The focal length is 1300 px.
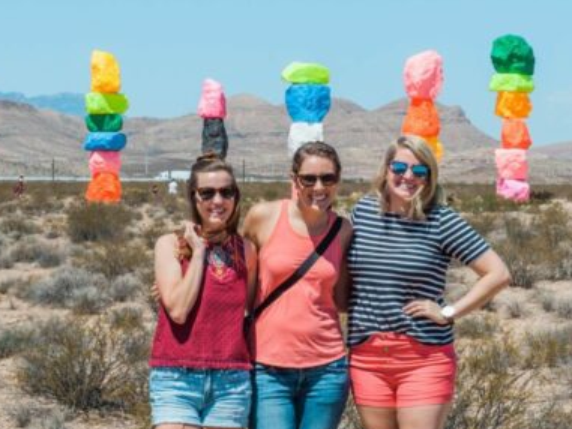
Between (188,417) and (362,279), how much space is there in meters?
0.83

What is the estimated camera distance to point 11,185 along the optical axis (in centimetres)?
5478

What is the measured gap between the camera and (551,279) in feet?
57.0

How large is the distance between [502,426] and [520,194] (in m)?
22.5

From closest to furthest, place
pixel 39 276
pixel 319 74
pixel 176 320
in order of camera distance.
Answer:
pixel 176 320
pixel 39 276
pixel 319 74

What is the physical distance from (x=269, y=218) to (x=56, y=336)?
6525 mm

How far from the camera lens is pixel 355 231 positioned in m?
5.05

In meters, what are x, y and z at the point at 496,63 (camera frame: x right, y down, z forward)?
(4.71, -3.38, 28.86)

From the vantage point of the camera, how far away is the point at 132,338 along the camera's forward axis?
11.3 m

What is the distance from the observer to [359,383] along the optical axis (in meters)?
5.02

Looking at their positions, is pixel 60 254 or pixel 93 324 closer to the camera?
pixel 93 324

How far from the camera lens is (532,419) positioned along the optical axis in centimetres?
851

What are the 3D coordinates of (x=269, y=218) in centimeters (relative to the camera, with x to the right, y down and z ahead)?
(-6, 1, 503)

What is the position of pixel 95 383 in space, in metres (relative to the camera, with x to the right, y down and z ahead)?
(-1.37, 1.22, 9.58)

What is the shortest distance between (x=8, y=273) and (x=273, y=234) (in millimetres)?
14813

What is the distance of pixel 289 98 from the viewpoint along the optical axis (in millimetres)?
26745

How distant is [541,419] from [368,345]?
12.2 feet

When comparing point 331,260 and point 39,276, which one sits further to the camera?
point 39,276

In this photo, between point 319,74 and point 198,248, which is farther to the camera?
point 319,74

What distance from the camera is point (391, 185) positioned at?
16.2 feet

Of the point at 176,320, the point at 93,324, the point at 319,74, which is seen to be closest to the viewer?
the point at 176,320

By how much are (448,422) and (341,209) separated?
19.2 m

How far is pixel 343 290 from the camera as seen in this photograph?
5.03 meters
